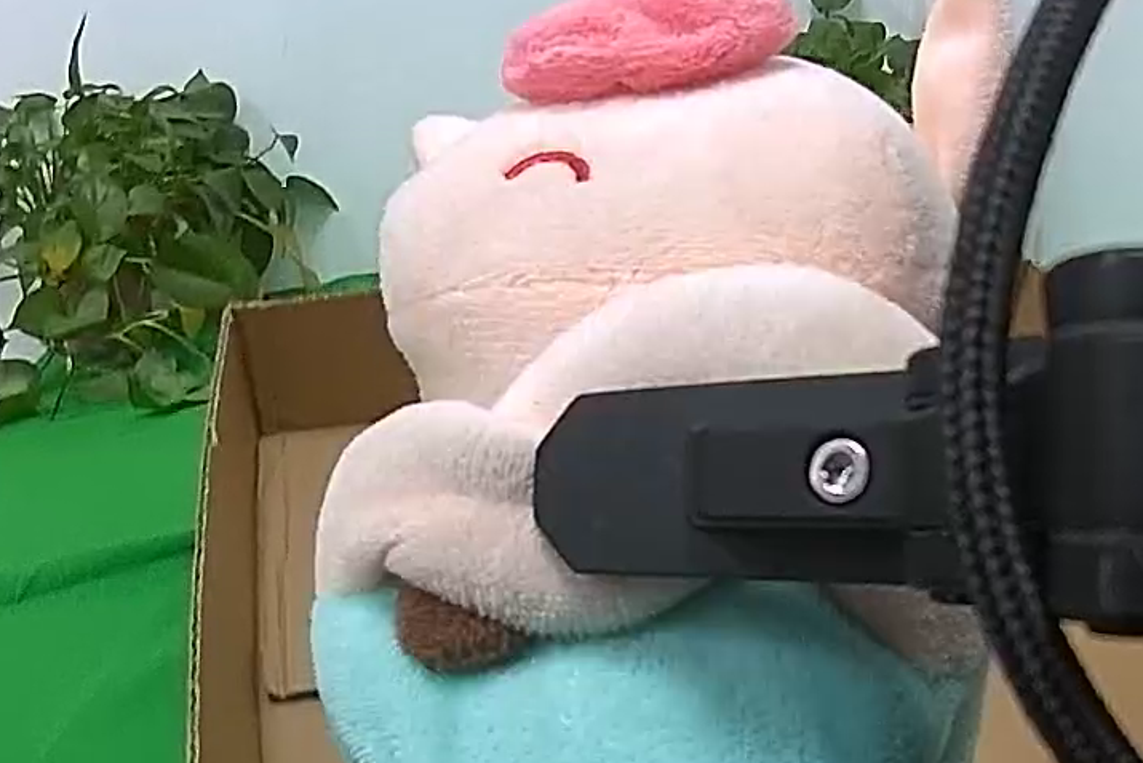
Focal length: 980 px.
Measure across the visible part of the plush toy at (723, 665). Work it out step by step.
Physical span ~ 7.4 cm
Edge pixels: (314, 647), (973, 677)
Span in pixels = sqrt((973 - 314)**2 + (677 - 647)**2) = 660 px
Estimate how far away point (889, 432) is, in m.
0.063
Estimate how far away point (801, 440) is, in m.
0.066
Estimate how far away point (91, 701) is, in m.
0.368
